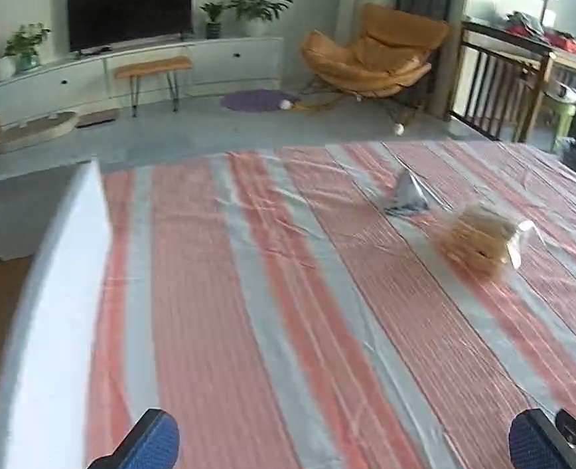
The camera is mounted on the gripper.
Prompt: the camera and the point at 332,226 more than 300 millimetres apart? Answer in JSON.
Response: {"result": true}

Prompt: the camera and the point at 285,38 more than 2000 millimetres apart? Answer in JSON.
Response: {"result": true}

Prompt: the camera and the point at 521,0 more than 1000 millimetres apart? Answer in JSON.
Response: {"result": true}

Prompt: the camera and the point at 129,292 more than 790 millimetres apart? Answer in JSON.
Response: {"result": false}

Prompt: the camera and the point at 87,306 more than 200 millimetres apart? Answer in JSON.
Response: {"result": true}

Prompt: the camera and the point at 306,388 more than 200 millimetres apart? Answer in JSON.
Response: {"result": true}

